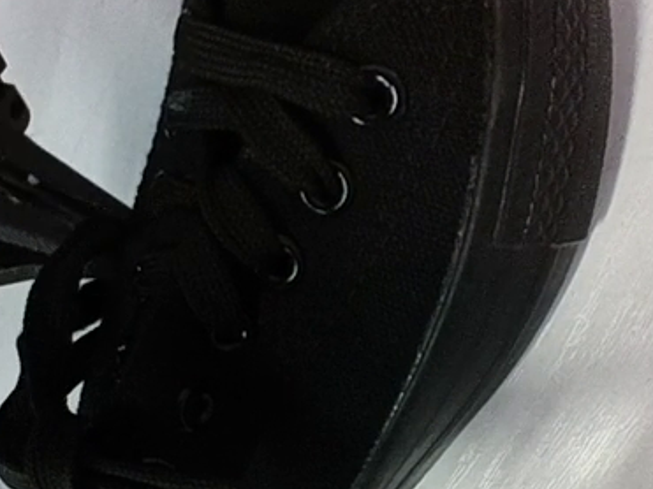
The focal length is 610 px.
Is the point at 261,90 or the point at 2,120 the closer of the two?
the point at 261,90

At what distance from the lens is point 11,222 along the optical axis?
0.12m

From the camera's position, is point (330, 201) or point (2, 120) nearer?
point (330, 201)

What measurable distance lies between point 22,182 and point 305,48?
0.08m

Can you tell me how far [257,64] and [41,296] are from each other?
0.07 meters

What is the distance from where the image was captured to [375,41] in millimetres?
84

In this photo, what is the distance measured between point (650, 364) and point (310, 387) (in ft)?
0.20

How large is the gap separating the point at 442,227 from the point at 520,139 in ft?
0.06

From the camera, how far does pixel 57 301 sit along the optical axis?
11.5 centimetres

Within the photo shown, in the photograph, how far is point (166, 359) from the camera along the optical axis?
0.11 metres

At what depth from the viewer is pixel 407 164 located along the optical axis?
0.09 meters

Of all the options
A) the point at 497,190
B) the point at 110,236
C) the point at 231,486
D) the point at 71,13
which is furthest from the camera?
the point at 71,13

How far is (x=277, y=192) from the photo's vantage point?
98 mm

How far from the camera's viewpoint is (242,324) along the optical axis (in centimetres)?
10.3

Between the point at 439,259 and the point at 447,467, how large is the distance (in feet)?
0.19

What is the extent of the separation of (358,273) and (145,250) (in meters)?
0.04

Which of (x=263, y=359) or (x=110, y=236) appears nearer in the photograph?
(x=263, y=359)

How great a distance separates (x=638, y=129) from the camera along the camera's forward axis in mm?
97

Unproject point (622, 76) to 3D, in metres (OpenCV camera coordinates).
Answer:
(0.053, -0.030, 0.098)

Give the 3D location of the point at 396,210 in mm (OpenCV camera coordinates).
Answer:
(11, -5, 90)

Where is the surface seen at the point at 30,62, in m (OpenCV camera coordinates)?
(-0.157, -0.100, 0.290)

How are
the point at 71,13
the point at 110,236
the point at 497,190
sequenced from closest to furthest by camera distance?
the point at 497,190 → the point at 110,236 → the point at 71,13

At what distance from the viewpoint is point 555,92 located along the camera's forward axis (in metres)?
0.08
